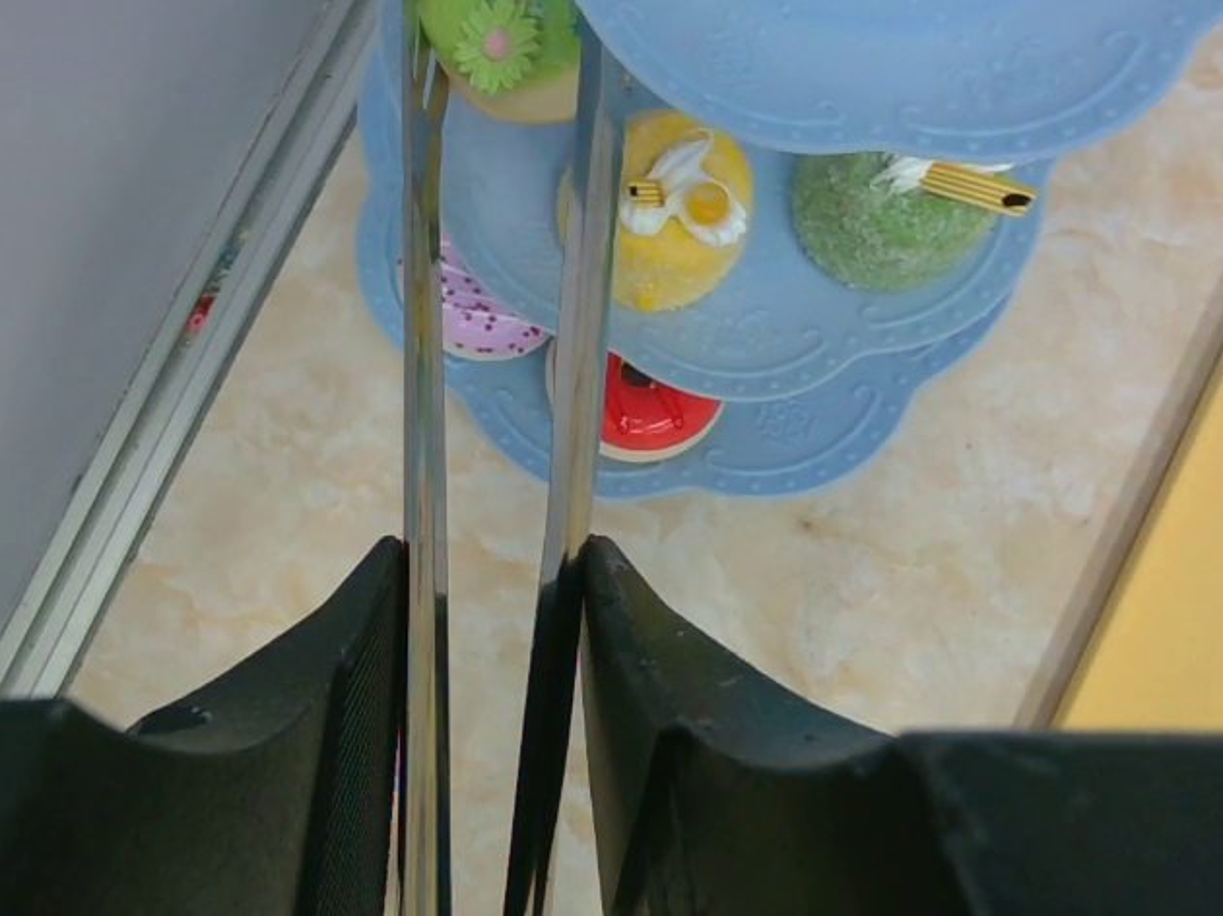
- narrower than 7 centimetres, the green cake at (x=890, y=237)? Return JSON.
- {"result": true}
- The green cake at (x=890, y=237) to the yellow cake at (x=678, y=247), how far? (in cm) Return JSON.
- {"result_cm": 5.6}
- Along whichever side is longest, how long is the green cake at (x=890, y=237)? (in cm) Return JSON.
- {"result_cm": 4.9}
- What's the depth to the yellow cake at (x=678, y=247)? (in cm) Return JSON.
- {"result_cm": 22.1}
